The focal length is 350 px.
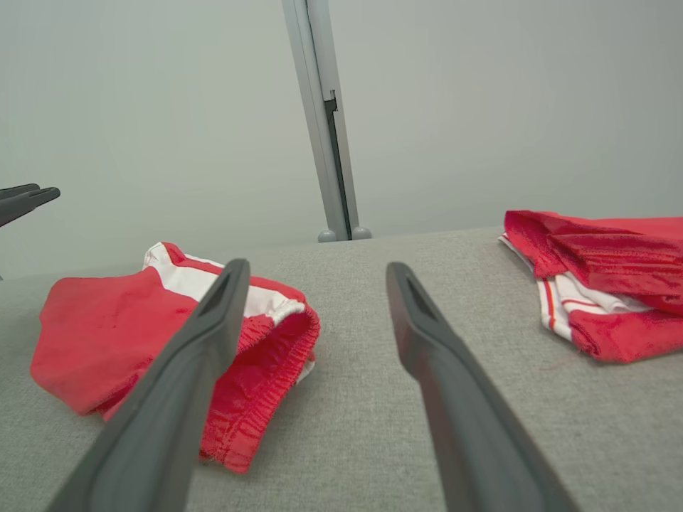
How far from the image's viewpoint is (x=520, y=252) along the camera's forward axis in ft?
1.01

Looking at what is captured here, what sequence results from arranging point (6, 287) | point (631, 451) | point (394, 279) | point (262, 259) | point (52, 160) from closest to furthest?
point (394, 279)
point (631, 451)
point (262, 259)
point (6, 287)
point (52, 160)

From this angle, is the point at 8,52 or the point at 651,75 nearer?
the point at 651,75

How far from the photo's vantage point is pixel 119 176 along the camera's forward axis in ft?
2.34

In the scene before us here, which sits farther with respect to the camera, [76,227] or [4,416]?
[76,227]

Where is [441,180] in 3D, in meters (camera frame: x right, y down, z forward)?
(0.183, -0.139, 0.649)

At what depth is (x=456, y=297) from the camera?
28.2 cm

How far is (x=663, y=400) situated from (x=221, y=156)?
0.69 metres

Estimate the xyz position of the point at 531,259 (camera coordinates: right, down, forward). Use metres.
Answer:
(0.156, 0.003, 0.293)

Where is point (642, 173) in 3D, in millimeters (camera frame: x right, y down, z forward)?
(515, -142, 605)

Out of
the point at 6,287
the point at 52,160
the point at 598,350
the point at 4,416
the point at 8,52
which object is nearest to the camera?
the point at 598,350

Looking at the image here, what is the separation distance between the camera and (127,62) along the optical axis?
23.41 inches

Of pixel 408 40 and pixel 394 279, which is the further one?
pixel 408 40

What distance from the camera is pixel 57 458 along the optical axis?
0.656 feet

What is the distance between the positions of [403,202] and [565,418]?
20.84 inches

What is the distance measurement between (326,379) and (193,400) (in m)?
0.17

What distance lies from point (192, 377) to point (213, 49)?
657 mm

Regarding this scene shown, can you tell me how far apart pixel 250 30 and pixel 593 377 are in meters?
0.64

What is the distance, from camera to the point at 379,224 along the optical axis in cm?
70.9

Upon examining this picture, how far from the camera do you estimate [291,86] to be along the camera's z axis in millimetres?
592

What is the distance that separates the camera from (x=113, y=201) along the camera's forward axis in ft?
2.45

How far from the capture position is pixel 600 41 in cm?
51.7

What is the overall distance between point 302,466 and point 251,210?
60.3cm
